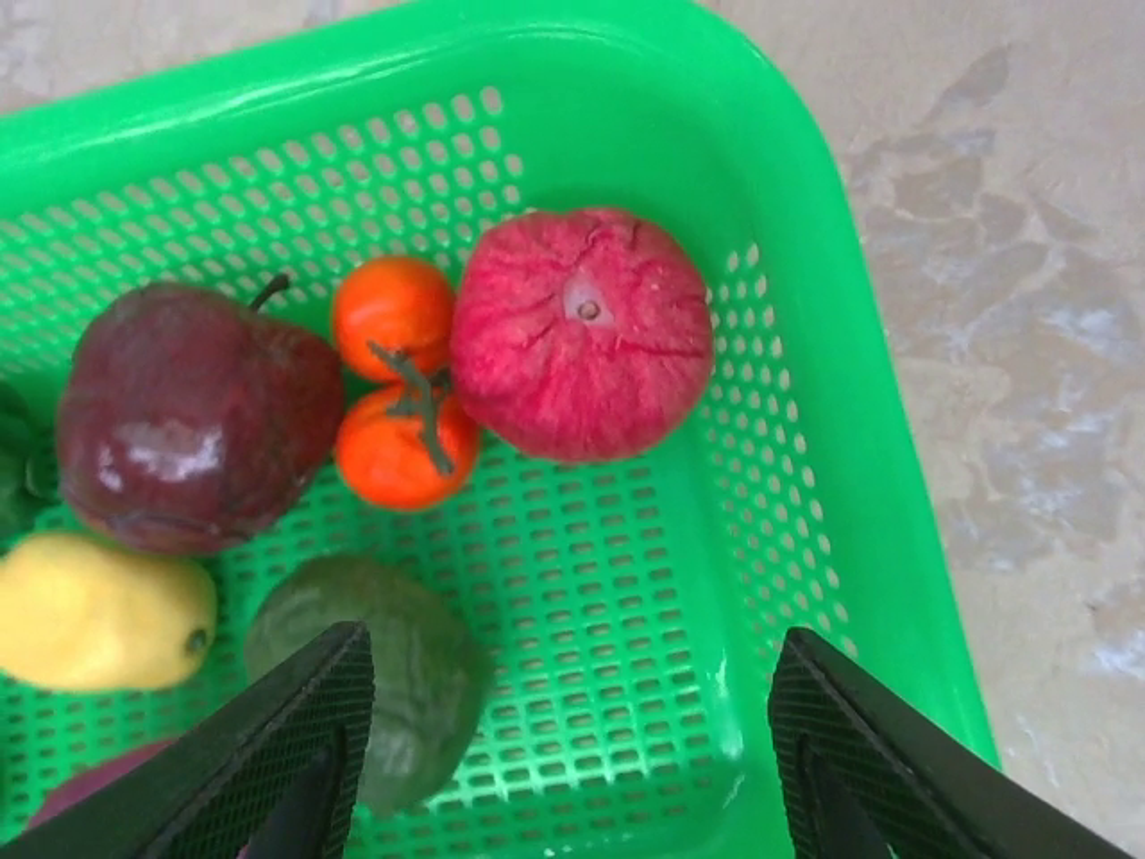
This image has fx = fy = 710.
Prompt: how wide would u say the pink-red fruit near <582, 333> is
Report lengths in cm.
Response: Probably around 6.5 centimeters.

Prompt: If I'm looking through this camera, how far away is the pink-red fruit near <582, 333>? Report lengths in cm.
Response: The pink-red fruit near <582, 333> sits about 16.9 centimeters away.

